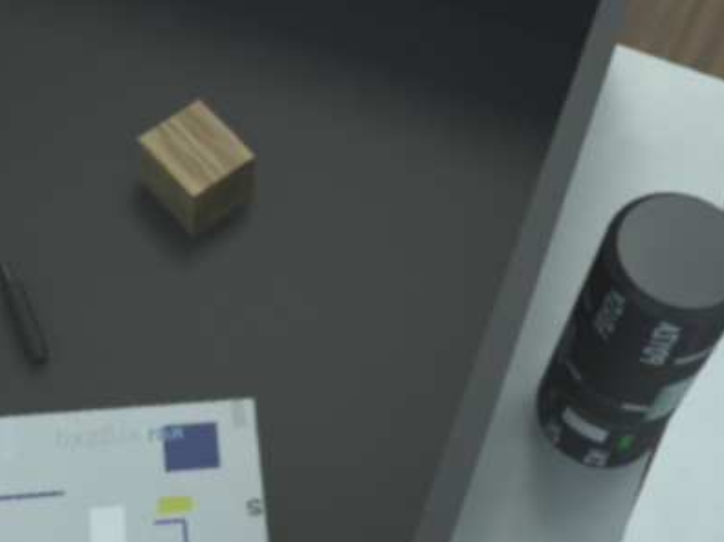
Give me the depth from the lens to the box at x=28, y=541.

49.9 centimetres

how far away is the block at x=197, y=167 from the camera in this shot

64.7 centimetres

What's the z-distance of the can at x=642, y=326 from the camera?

53.0 centimetres

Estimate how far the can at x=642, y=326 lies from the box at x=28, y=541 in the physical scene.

21.8 centimetres

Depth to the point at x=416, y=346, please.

65.1 centimetres

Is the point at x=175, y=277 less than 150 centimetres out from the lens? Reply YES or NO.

YES

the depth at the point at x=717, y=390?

136.5 centimetres

